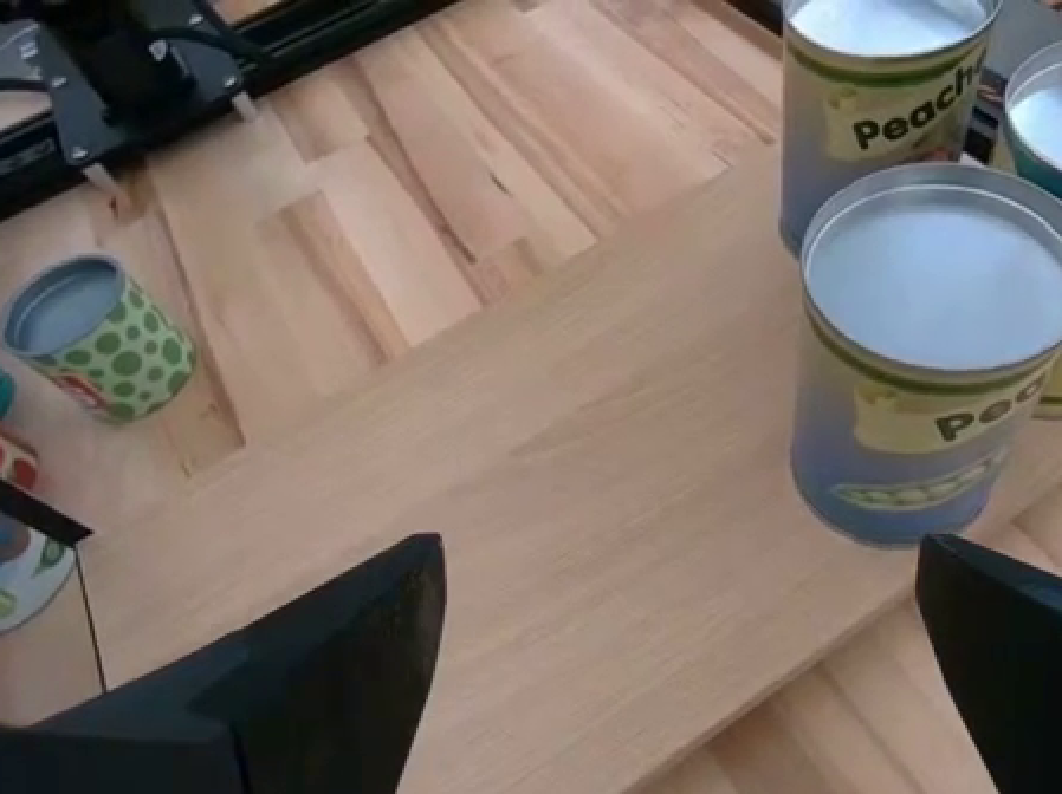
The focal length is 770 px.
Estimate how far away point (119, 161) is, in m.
0.52
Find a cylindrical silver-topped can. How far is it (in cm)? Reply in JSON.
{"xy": [881, 55], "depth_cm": 23.0}
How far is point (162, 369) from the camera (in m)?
0.39
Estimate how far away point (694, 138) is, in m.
0.44
